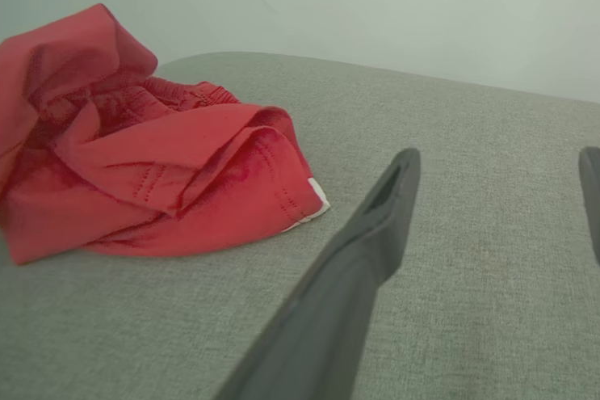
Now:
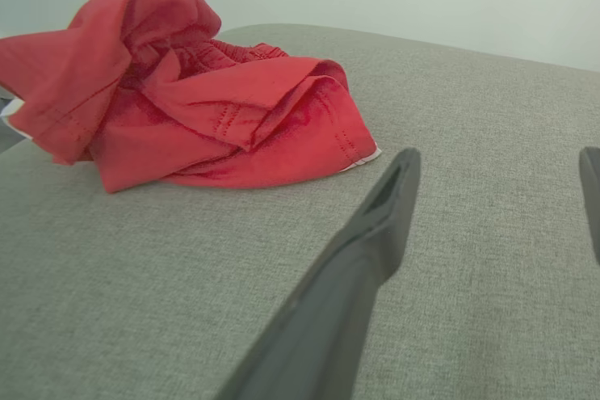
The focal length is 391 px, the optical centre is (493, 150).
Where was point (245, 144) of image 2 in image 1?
[170, 208]
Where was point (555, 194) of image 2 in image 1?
[521, 247]
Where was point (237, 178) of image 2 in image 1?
[162, 246]
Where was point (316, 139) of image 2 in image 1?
[255, 197]
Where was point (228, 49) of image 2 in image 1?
[168, 89]
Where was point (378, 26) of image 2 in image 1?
[342, 51]
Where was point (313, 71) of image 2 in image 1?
[252, 121]
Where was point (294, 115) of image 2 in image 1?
[229, 171]
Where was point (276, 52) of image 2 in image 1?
[219, 91]
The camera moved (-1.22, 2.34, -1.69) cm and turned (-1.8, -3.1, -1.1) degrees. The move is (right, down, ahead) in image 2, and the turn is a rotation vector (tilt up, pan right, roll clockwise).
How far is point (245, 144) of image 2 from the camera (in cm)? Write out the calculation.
In image 1: (170, 208)
Lens distortion: too large to triangulate
Estimated depth ≈ 21.6 cm
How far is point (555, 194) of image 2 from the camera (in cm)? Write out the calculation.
In image 1: (521, 247)
Lens distortion: small
Corrected for the turn = (521, 247) rotated by (1.8, 3.1, 1.1) degrees = (540, 235)
Parallax in y = 235 - 194 = 41 px
Pixels from centre = 235 - 150 = 85 px
Depth = (focal length * move down - pixels from centre * move ahead) / parallax = (391 * 2.34 - 85 * (-1.69)) / 41 = (914.94 - (-143.65)) / 41 = 1058.59 / 41 = 25.8 cm
